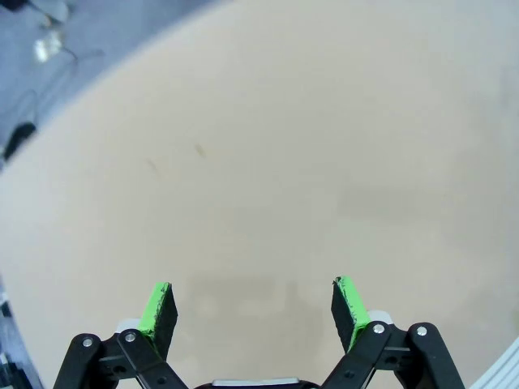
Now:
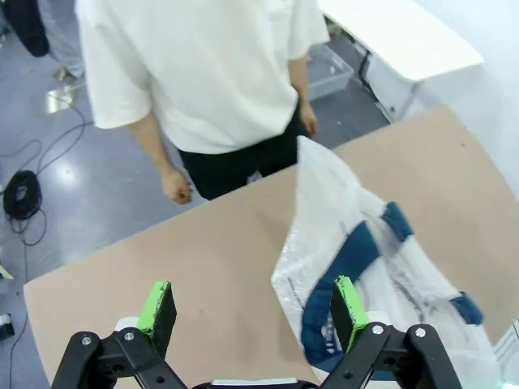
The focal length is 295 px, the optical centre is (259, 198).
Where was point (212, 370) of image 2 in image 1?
[227, 243]
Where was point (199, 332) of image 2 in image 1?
[203, 183]
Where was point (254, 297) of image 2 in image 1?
[285, 118]
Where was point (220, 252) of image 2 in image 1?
[228, 70]
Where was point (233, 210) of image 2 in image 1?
[242, 24]
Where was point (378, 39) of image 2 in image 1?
out of view
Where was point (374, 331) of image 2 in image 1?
on the gripper
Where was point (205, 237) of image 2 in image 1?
[207, 57]
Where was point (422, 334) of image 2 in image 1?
on the gripper
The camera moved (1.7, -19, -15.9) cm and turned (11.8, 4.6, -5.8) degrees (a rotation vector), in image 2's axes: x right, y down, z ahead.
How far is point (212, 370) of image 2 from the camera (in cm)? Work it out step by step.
Same point in image 1: (227, 243)
Lens distortion: too large to triangulate
Depth ≈ 43.6 cm
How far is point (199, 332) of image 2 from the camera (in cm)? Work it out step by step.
Same point in image 1: (203, 183)
Lens distortion: too large to triangulate
Depth ≈ 46.4 cm
